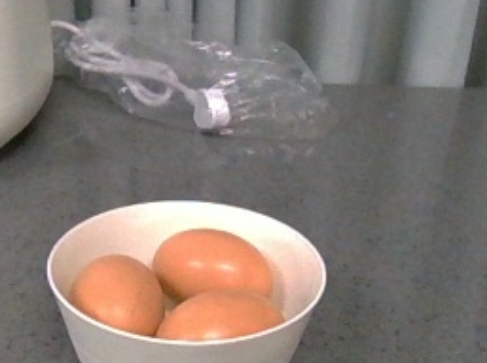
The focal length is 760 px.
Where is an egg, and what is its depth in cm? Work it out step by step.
Location: (216, 312)
Edges: (166, 319), (277, 309)
Span in pixels = sqrt((277 - 166)^2 + (319 - 309)^2) = 111 px
Physical span: about 4.5 cm
Depth = focal length * physical span / span in pixels = 760 * 4.5 / 111 = 30.8 cm
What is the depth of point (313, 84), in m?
0.59
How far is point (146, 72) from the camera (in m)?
0.65
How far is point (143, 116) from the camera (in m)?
0.62
